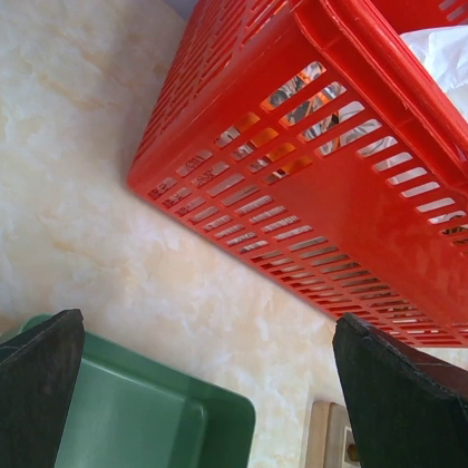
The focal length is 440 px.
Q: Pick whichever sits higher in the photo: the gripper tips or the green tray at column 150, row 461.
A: The gripper tips
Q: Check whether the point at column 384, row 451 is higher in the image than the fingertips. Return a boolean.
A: False
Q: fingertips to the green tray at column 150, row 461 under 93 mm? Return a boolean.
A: False
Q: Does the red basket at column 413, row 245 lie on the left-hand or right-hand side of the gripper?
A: right
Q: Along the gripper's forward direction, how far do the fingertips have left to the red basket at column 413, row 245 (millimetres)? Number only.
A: 137
